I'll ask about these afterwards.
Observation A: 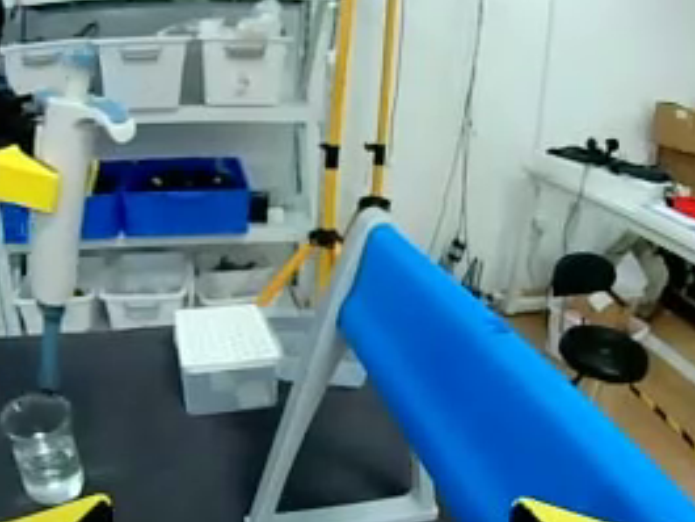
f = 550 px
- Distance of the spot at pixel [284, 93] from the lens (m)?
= 2.15
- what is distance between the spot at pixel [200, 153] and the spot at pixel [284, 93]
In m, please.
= 0.45
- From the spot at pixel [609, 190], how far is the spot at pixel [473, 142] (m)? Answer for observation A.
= 0.80
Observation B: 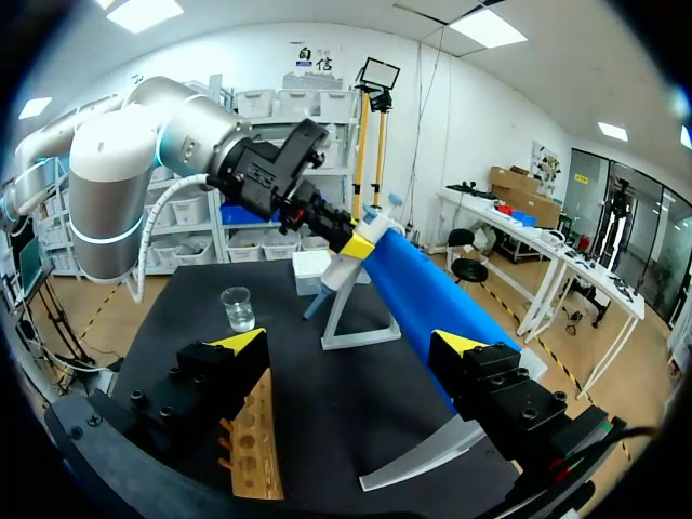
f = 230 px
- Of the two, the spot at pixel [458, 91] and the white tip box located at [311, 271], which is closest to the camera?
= white tip box located at [311, 271]
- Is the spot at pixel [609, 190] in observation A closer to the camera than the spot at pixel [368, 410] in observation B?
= Nope.
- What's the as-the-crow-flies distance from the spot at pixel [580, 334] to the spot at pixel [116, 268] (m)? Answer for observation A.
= 1.72
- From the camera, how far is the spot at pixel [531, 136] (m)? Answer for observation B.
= 2.59
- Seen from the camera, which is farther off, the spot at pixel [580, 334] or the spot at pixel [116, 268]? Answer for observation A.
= spot at pixel [116, 268]
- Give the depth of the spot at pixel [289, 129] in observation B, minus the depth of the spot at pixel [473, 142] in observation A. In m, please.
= -0.75
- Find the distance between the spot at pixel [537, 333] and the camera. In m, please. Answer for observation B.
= 1.31
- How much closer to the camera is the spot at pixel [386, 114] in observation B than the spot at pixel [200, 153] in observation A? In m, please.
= 0.52
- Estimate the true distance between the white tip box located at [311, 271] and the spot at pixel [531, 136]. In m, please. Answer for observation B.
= 4.28
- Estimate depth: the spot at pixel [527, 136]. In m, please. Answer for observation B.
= 2.58
